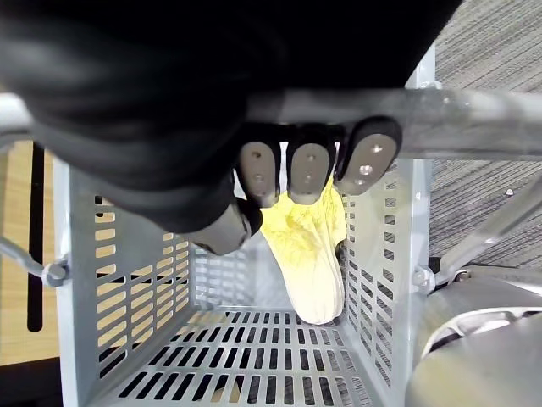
What's the depth to the spot at [130, 321]?
A) 23.9 centimetres
B) 52.5 centimetres
A
how far between the spot at [351, 186] and the spot at [235, 215]
A) 0.4 centimetres
B) 0.9 centimetres
C) 4.2 centimetres
D) 2.0 centimetres
C
Does the spot at [352, 142] or the spot at [78, 68] sit farther from the camera?
A) the spot at [352, 142]
B) the spot at [78, 68]
A
So how far is the spot at [130, 321] from the spot at [78, 68]?
A) 24.8 centimetres
B) 45.8 centimetres
A
Quick one: depth of the spot at [235, 215]?
A) 3.9 centimetres
B) 18.3 centimetres
C) 8.4 centimetres
C
